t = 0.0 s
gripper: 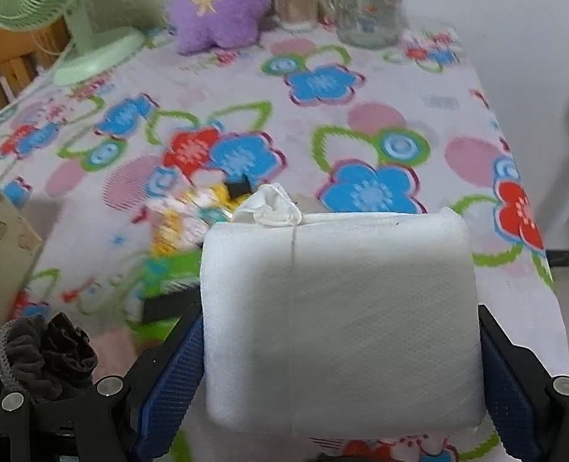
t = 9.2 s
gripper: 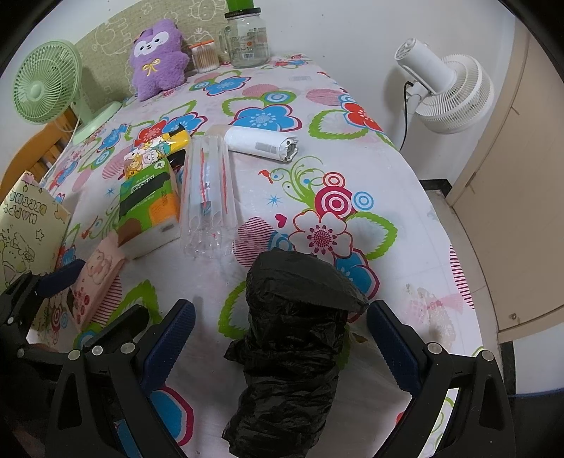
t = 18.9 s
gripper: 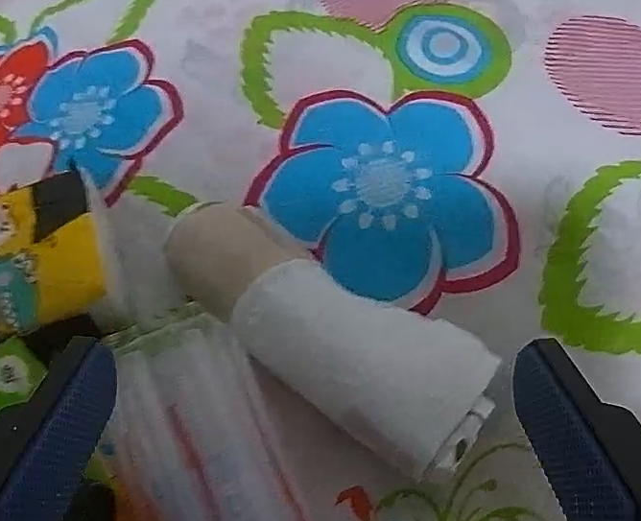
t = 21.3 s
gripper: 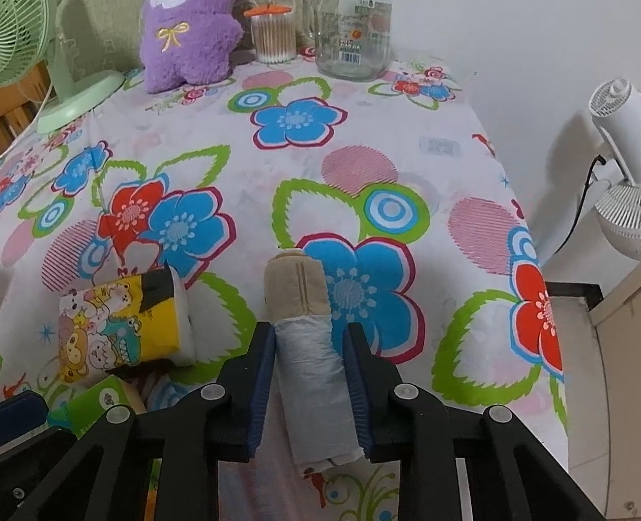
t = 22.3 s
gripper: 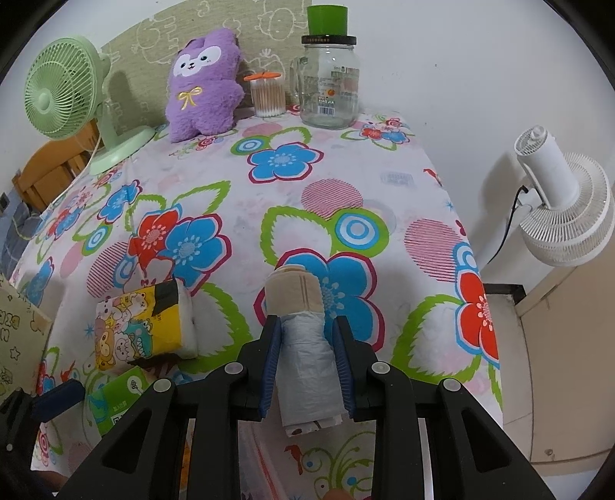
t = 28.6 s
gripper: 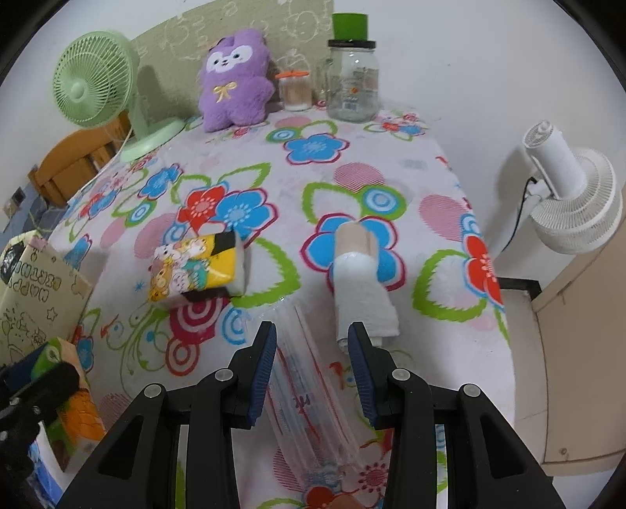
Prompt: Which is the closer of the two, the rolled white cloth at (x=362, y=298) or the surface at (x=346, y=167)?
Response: The rolled white cloth at (x=362, y=298)

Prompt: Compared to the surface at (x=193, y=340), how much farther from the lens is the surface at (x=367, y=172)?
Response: 93 millimetres

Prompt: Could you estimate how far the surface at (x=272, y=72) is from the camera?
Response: 367 millimetres

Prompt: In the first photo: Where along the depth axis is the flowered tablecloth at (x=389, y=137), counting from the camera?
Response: 302 millimetres

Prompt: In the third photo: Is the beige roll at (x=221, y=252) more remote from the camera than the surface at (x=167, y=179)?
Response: No

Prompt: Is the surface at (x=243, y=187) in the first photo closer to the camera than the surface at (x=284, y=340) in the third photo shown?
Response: No

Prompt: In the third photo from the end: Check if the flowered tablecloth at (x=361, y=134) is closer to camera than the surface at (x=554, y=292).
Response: Yes

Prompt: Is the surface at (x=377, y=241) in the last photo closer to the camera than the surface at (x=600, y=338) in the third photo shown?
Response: No

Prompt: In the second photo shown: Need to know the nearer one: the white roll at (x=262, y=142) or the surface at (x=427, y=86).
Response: The white roll at (x=262, y=142)

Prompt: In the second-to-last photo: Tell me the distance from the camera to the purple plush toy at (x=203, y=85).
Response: 255 millimetres

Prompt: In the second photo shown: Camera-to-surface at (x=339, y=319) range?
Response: 87 millimetres

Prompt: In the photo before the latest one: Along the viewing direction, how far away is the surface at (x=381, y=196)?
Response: 201 millimetres

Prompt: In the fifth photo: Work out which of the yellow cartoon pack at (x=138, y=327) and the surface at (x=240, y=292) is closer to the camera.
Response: The yellow cartoon pack at (x=138, y=327)

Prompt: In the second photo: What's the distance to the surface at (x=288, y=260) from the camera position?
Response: 94 millimetres

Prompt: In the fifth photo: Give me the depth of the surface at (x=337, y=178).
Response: 217 millimetres

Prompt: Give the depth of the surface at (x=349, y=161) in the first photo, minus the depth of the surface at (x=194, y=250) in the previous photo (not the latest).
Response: 114 millimetres

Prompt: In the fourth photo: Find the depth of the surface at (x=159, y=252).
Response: 174 millimetres

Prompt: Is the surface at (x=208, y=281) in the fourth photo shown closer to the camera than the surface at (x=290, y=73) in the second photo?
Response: Yes

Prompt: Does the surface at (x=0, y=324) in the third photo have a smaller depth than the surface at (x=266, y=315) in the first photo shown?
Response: No

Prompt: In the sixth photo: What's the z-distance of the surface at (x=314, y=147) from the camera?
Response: 279 millimetres

